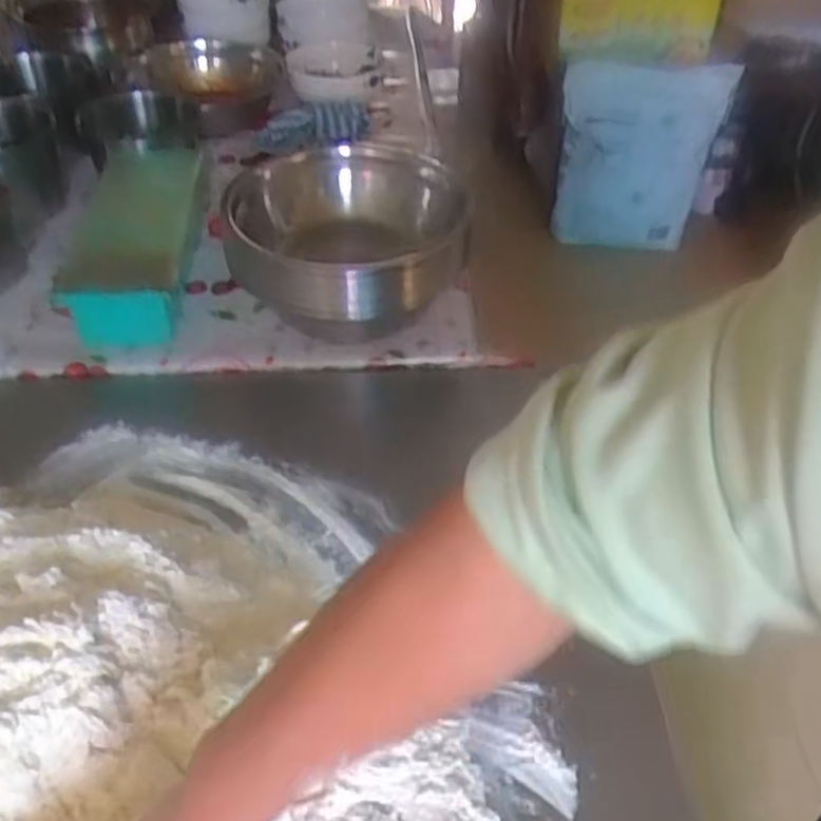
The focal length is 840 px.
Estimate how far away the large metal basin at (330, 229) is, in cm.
86.3
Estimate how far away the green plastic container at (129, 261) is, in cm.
91.3
